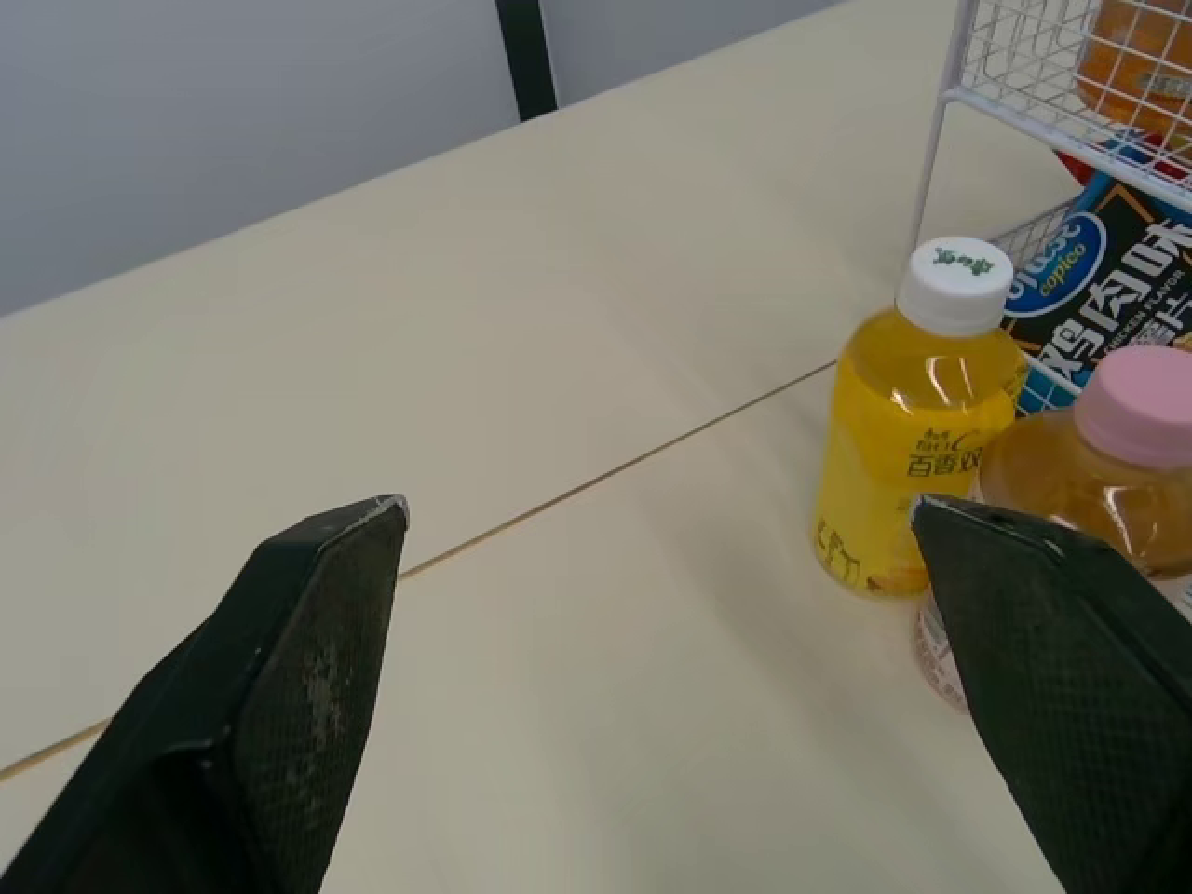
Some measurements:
[request] From the camera, how far is the white cap at 958,280?
a. 86.1 cm
b. 10.4 cm
c. 21.0 cm
d. 42.6 cm
[reply] c. 21.0 cm
[request] From this photo, how wide is the white cap at 958,280?
[reply] 2.8 cm
[request] Along the viewing direction, how far away is the purple cap at 1137,401?
a. 11.9 cm
b. 5.5 cm
c. 17.5 cm
d. 8.1 cm
[reply] c. 17.5 cm
